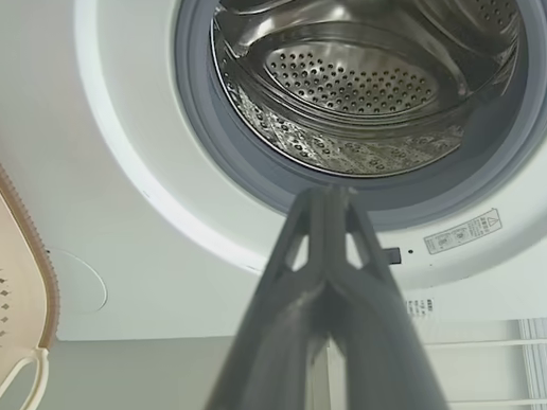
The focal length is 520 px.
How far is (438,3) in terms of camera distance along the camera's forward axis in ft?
2.468

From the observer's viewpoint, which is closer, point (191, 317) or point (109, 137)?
point (109, 137)

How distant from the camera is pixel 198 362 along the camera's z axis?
1.184m

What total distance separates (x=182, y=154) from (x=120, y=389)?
21.43 inches

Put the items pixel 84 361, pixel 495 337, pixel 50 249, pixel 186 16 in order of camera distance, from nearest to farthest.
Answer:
pixel 186 16 → pixel 50 249 → pixel 84 361 → pixel 495 337

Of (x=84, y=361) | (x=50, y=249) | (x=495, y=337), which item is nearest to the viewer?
(x=50, y=249)

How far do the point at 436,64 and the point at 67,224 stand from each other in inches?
22.98

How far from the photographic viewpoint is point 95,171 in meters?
0.553

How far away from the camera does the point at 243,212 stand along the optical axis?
0.575 meters

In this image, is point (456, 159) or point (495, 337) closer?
point (456, 159)

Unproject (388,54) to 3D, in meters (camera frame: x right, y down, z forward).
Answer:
(0.185, -0.245, 0.824)

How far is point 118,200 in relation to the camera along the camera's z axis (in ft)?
1.879

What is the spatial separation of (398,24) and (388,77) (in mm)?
90

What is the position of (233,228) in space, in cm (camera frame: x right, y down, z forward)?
(-4.3, 2.5, 58.8)

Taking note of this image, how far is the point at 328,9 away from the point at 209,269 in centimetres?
45.6

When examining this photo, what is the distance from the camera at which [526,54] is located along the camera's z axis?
41.6 cm

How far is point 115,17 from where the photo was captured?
467 millimetres

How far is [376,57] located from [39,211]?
53.8 cm

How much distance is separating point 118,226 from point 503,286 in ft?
1.382

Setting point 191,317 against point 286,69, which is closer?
point 191,317

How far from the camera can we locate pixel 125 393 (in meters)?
0.930

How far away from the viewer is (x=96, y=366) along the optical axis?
0.871 meters

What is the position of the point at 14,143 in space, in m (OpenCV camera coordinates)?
(-0.258, -0.062, 0.551)
